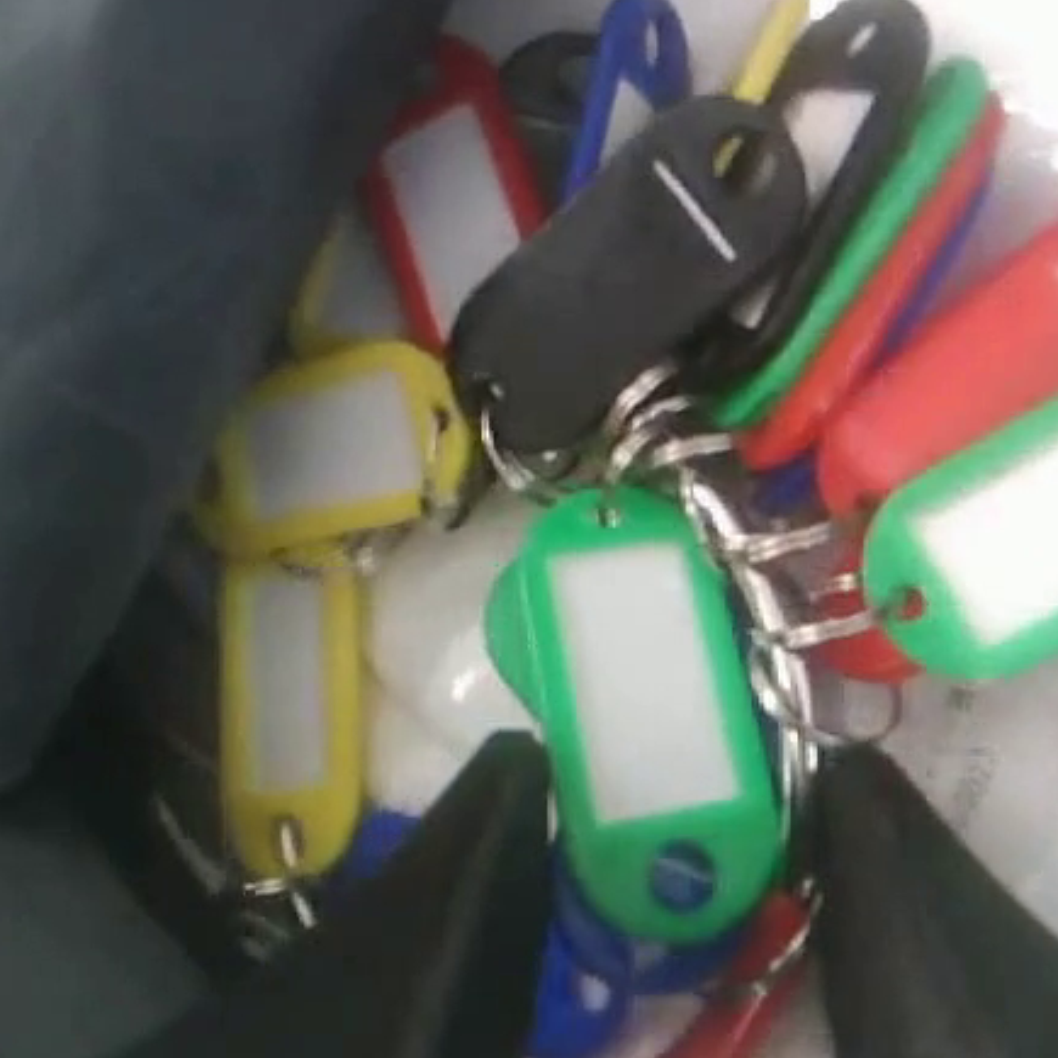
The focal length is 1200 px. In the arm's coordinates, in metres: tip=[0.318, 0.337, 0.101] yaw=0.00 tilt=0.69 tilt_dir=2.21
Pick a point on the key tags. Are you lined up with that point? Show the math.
Key tags: pixel (718, 470)
Spot straight below the gripper: (685, 832)
Offset right in the image ≈ 0.000 m
Offset up in the image ≈ 0.039 m
Image right, in the arm's axes = (cos(yaw), sin(yaw)) = (cos(0.00), sin(0.00)) = (1.000, 0.000)
Image up, in the arm's axes = (-sin(yaw), cos(yaw)) = (0.000, 1.000)
Move = offset right × image right + offset up × image up = 0.000 × (1.000, 0.000) + 0.039 × (0.000, 1.000) = (0.000, 0.039) m
Target = tip + move = (0.318, 0.337) + (0.000, 0.039) = (0.318, 0.376) m
Length of the move = √(0.000² + 0.039²) = 0.039 m
Lined up (within 0.02 m)? 0.039 ≥ 0.02, so no
